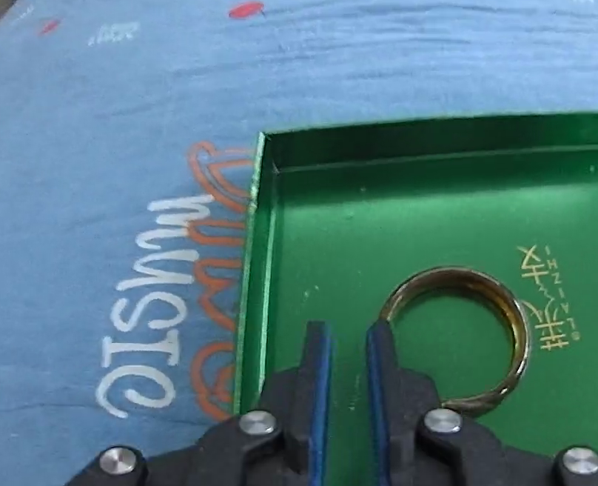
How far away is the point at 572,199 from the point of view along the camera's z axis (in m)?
0.245

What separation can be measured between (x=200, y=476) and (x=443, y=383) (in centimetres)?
15.7

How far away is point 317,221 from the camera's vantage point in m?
0.269

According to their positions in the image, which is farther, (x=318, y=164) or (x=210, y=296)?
(x=318, y=164)

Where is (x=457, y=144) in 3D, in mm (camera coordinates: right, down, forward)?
(100, -62, 272)

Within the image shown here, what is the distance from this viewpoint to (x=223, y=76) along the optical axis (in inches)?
15.26

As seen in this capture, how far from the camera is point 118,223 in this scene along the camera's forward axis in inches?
11.80

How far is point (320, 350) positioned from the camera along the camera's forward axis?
11.0 centimetres

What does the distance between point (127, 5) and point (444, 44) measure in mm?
469

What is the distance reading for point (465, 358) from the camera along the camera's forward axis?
204 mm

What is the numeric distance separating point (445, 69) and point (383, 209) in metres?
0.166

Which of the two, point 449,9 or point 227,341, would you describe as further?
point 449,9

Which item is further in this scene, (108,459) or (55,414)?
(55,414)

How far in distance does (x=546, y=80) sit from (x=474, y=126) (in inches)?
5.27

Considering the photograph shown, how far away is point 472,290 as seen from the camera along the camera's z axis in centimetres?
21.9

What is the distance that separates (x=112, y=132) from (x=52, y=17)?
1.574ft

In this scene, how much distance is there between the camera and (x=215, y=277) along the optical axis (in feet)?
0.848

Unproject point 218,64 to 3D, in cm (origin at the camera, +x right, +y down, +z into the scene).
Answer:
(-7.9, -16.7, 40.2)

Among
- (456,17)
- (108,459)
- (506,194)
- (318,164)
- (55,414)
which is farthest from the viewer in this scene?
(456,17)

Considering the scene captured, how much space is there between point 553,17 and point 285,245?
39.4 centimetres

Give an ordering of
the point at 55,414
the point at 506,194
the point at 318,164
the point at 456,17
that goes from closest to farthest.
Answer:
the point at 55,414
the point at 506,194
the point at 318,164
the point at 456,17

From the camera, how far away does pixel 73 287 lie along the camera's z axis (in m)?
0.275

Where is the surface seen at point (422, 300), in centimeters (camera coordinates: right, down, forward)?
(6.3, 3.0, 22.6)
